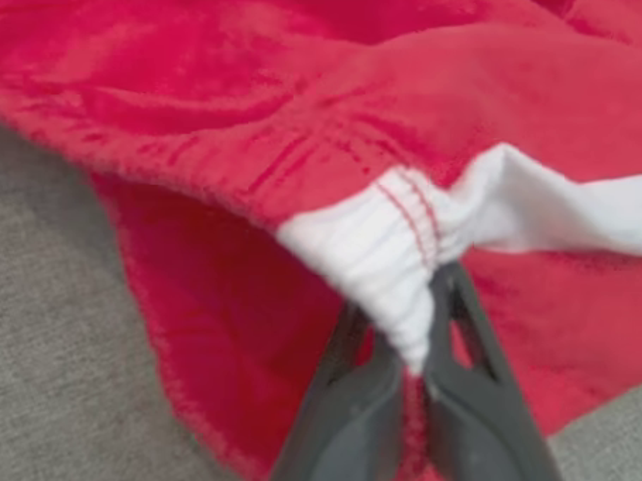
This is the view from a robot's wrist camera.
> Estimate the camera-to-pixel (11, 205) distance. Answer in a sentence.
The range from the camera to pixel (11, 205) is 15.3cm.
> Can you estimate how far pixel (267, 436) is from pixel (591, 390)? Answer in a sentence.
The segment joining pixel (591, 390) and pixel (267, 436) has a length of 7.8cm.
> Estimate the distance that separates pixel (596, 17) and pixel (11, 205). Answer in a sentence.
The estimated distance from pixel (11, 205) to pixel (596, 17) is 16.0cm.
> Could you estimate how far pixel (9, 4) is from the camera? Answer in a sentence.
The distance from the camera to pixel (9, 4) is 15.7cm.
